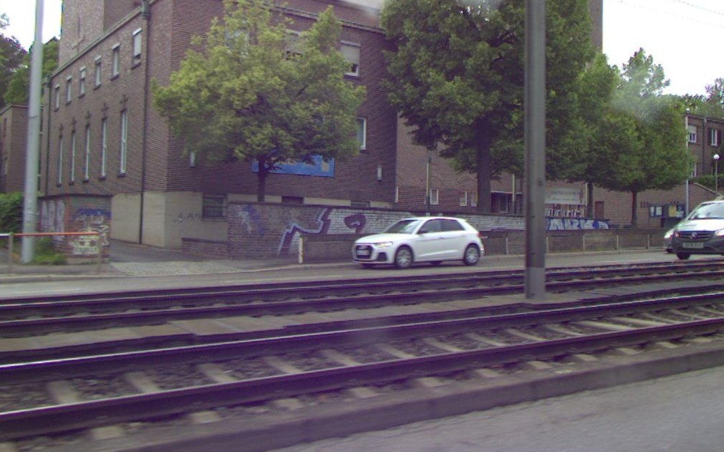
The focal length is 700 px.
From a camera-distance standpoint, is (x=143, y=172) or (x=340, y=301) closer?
(x=340, y=301)

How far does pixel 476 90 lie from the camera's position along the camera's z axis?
27.9m

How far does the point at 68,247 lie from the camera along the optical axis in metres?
18.2

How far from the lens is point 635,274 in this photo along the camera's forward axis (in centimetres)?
1370

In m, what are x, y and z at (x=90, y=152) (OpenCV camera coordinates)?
(-13.68, -3.53, 34.23)

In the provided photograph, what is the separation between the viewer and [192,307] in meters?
8.63

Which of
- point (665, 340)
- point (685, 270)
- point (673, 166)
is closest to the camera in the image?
point (665, 340)

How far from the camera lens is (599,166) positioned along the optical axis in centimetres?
4350

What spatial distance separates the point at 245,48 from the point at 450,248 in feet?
32.4

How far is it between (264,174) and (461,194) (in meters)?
36.8

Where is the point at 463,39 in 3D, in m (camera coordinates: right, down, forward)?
(3.99, -7.15, 27.93)

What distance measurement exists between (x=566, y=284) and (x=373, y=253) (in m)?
8.16

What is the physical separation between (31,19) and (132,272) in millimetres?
7465

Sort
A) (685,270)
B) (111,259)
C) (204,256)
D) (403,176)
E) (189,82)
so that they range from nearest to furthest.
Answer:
(685,270) < (111,259) < (204,256) < (189,82) < (403,176)

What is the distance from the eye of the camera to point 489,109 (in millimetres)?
33697

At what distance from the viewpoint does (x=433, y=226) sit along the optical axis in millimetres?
19972

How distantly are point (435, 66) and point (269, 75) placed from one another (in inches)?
395

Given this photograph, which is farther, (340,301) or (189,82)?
(189,82)

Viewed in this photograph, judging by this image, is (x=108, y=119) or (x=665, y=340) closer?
(x=665, y=340)

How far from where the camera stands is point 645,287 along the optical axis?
1182cm

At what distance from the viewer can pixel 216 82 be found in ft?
70.0

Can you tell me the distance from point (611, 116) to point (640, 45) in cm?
788

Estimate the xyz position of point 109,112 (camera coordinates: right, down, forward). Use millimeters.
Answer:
(-11763, -5029, 31632)
